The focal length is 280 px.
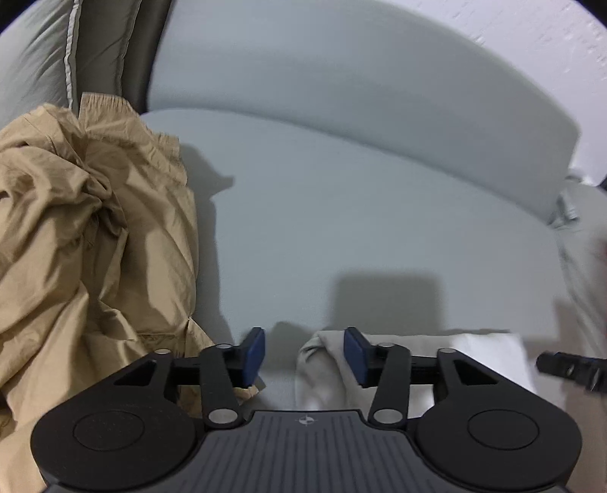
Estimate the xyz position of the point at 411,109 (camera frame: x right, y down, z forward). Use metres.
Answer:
(0.166, -0.251, 0.378)

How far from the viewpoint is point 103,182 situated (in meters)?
0.15

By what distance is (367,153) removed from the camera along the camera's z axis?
375 millimetres

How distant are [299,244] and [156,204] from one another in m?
0.13

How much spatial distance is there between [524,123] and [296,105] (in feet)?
1.38

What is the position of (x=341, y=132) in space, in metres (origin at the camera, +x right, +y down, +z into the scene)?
(0.053, -0.212, 0.411)

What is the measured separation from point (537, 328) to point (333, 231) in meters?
0.27

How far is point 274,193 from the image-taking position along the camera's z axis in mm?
284

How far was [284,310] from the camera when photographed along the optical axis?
20.7cm

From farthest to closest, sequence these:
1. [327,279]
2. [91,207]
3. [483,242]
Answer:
[483,242]
[327,279]
[91,207]

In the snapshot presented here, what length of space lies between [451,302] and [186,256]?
234 millimetres

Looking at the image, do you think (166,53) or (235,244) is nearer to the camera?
(235,244)

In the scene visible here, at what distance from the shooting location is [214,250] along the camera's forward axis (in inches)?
8.90

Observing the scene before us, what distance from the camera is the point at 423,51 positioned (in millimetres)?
321

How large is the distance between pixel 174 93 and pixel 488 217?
21.89 inches

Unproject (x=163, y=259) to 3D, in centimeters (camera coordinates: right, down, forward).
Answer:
(-9.5, -0.4, 16.8)

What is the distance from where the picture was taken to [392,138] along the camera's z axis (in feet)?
1.34

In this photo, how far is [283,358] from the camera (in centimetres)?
18.2

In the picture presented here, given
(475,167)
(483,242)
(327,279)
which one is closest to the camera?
(327,279)

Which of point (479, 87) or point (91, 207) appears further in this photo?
point (479, 87)

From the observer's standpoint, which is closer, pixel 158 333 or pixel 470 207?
pixel 158 333

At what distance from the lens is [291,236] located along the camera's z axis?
0.828 ft

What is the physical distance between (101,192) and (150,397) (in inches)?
5.58
